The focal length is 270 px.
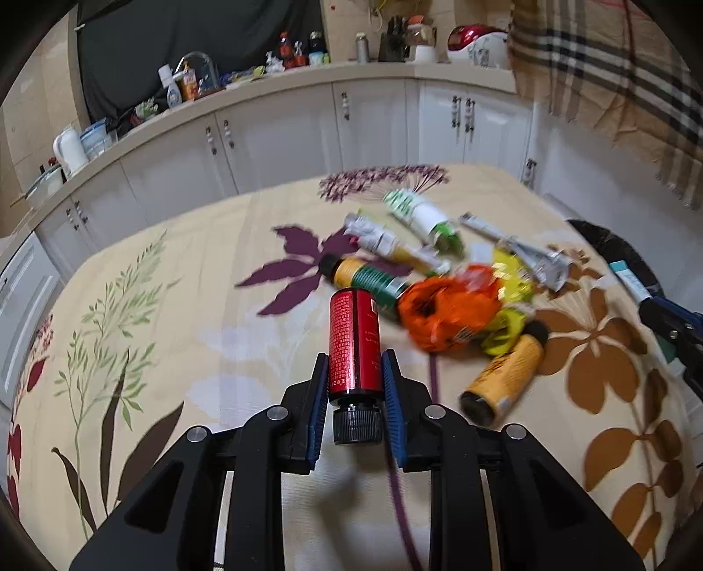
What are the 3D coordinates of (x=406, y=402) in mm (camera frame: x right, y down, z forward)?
(17, 36, 84)

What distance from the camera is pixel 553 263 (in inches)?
6.39

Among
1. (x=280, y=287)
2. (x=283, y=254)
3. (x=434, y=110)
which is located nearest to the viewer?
(x=280, y=287)

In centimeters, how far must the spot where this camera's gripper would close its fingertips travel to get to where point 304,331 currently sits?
5.2

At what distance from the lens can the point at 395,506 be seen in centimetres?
9.6

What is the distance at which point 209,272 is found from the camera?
0.734ft

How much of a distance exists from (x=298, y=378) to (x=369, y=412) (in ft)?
0.209

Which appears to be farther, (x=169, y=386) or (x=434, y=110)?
(x=434, y=110)

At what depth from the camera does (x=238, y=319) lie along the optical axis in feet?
0.595

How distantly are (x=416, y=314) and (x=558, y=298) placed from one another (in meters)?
0.125

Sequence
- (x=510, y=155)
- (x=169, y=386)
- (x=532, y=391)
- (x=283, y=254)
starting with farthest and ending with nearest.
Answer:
(x=510, y=155) → (x=283, y=254) → (x=169, y=386) → (x=532, y=391)

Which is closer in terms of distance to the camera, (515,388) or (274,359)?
(515,388)

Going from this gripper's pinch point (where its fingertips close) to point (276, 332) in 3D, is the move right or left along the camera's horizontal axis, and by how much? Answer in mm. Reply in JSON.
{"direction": "left", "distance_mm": 52}

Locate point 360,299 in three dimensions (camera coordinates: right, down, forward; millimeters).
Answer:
(3, 2, 126)

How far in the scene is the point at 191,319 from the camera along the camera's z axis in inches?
7.29

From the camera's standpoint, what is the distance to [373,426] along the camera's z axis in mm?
95

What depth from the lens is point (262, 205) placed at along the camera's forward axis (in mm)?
299

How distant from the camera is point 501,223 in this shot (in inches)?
9.09

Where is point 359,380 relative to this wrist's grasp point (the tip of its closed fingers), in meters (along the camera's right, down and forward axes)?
(0.002, -0.002, -0.031)

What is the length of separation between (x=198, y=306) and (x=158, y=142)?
95.9 centimetres

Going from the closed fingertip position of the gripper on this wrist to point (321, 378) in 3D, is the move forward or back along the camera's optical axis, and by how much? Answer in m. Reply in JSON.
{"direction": "back", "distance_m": 0.033}

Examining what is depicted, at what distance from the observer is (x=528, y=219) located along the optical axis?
0.763 feet

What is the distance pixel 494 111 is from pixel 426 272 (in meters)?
0.716

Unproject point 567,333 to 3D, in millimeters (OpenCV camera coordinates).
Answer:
(148, 27, 144)

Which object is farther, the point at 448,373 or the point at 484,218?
the point at 484,218

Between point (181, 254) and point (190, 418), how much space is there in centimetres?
19.5

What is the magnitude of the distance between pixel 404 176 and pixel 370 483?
12.57 inches
